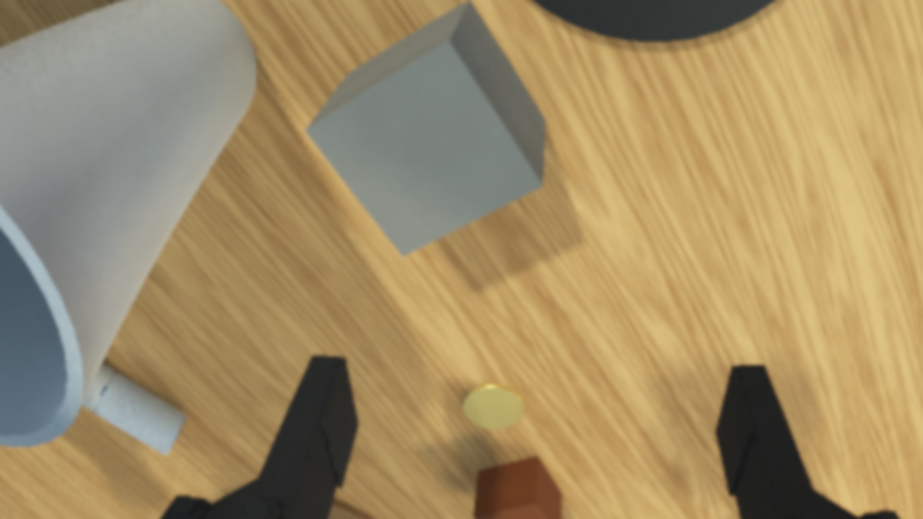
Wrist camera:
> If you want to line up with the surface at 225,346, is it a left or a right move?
Left
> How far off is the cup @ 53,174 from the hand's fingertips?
4.4 in
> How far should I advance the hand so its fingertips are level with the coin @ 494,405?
2.3 in
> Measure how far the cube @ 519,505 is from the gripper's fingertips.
3.9 in
